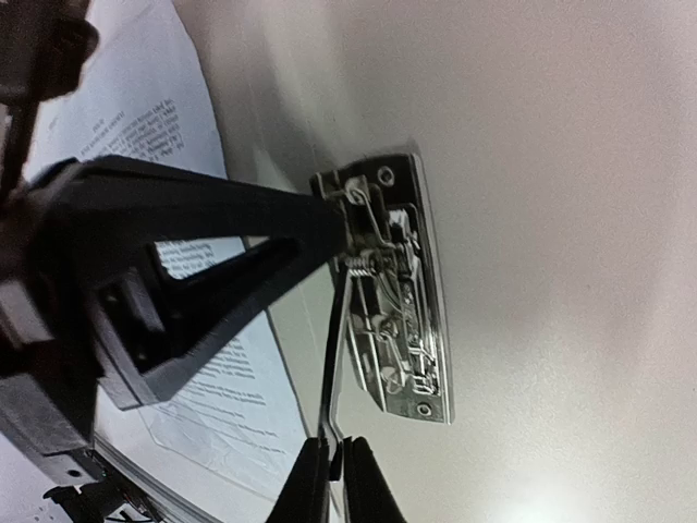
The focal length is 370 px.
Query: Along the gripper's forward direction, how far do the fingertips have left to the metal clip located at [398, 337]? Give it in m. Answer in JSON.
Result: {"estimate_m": 0.044}
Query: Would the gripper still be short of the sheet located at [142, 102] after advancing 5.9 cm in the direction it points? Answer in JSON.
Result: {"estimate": true}
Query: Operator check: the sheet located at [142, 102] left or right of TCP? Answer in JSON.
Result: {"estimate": "left"}
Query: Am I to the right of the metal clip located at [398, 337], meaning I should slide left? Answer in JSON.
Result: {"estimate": false}
